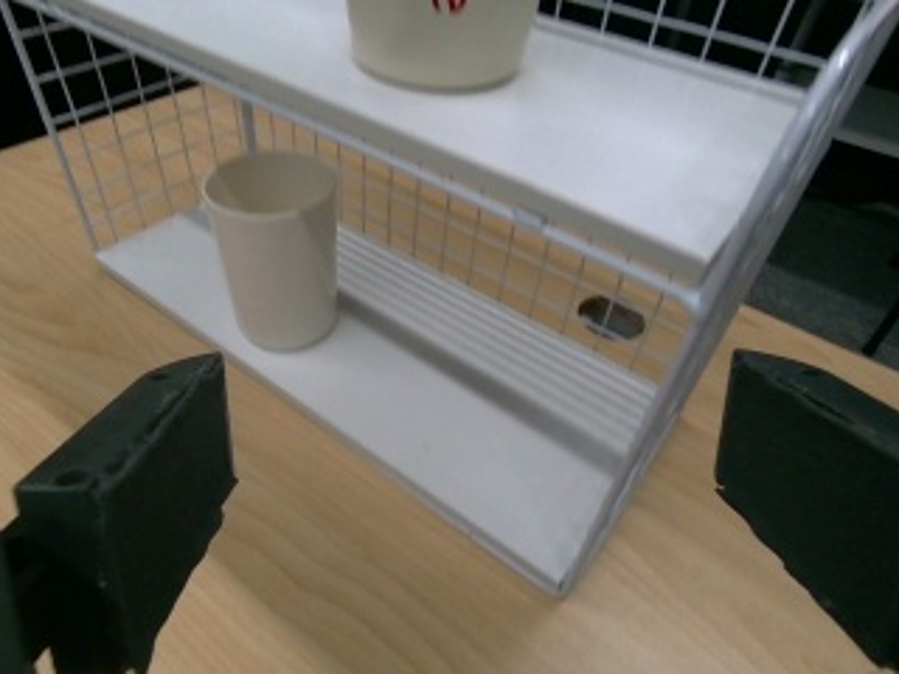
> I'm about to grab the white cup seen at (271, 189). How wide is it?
0.062 m.
